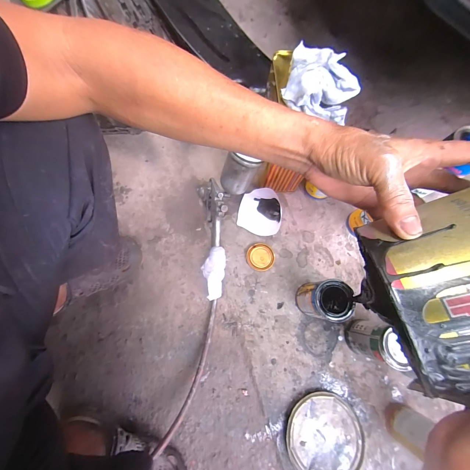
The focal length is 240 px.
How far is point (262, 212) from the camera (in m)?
0.537
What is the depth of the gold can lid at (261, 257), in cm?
57.6
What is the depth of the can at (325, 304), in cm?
49.3
